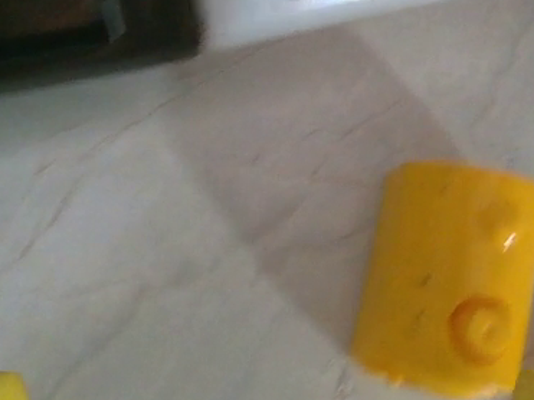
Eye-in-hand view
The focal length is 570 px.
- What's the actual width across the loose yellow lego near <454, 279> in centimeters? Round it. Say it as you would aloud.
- Four centimetres
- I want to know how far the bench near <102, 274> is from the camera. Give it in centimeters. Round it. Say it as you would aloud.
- Thirteen centimetres
